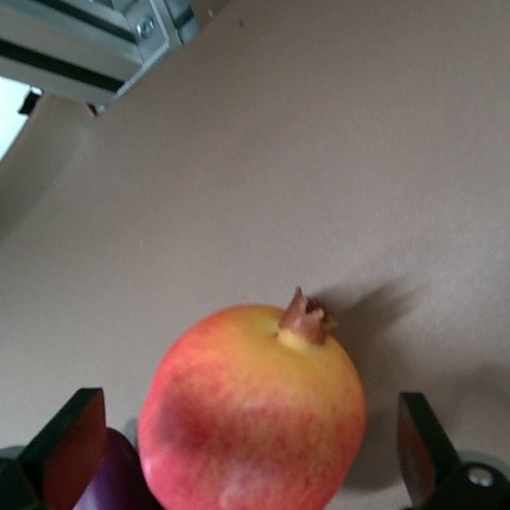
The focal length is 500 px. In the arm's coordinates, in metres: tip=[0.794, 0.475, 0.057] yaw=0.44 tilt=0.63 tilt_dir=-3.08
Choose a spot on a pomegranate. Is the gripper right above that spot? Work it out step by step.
Pomegranate: at (253, 417)
Where the gripper would land: (256, 402)
Offset right in the image ≈ 0.013 m
Offset up in the image ≈ 0.002 m
Image right, in the arm's axes = (cos(yaw), sin(yaw)) = (cos(0.44), sin(0.44)) = (0.905, 0.426)
Image up, in the arm's axes = (-sin(yaw), cos(yaw)) = (-0.426, 0.905)
Move = offset right · image right + offset up · image up = 0.013 · (0.905, 0.426) + 0.002 · (-0.426, 0.905) = (0.011, 0.007) m
Target = tip + move = (0.794, 0.475) + (0.011, 0.007) = (0.805, 0.482) m
Length of the move = √(0.011² + 0.007²) = 0.013 m
Lined up (within 0.02 m)? 0.013 < 0.02, so yes
